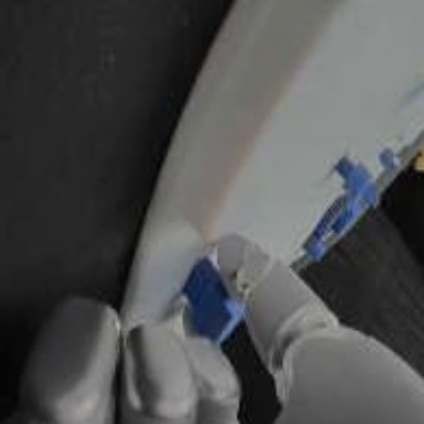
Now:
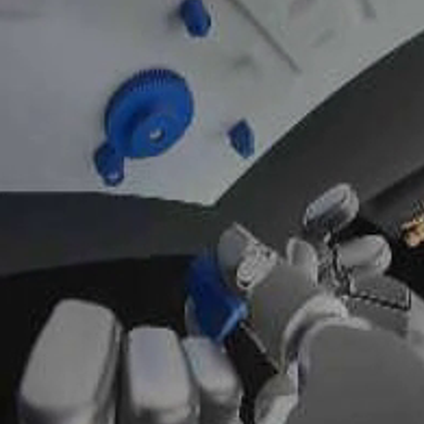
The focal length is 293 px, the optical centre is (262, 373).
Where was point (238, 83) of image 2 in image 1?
[376, 167]
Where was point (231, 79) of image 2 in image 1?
[375, 167]
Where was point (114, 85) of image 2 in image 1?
[333, 201]
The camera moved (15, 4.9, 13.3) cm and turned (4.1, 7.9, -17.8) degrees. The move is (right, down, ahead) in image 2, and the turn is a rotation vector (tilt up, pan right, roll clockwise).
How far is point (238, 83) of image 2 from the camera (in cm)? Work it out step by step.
Match in image 1: (376, 167)
Lens distortion: too large to triangulate
Depth ≈ 17.4 cm
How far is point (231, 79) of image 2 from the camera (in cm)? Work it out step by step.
Match in image 1: (375, 167)
Lens distortion: too large to triangulate
Depth ≈ 16.8 cm
